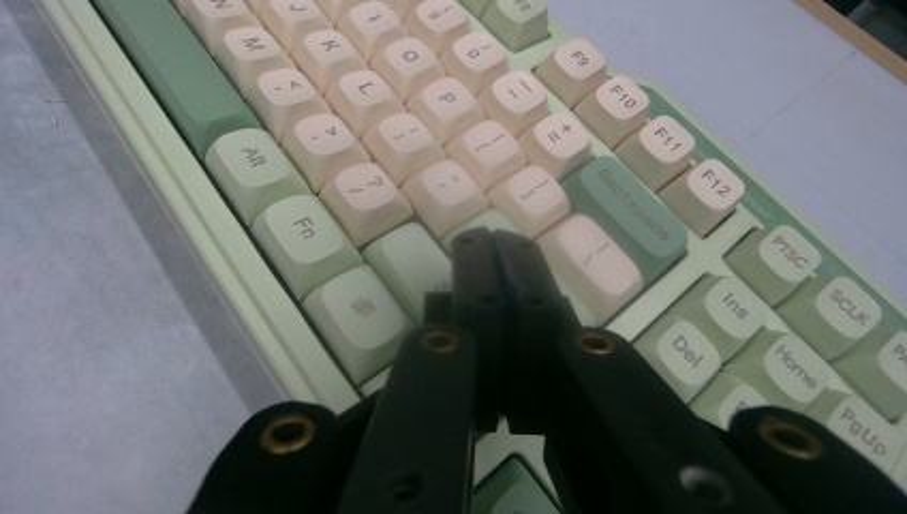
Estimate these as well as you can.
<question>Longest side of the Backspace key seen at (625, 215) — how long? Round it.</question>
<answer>about 3 cm</answer>
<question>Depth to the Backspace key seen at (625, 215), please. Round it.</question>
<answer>about 12 cm</answer>
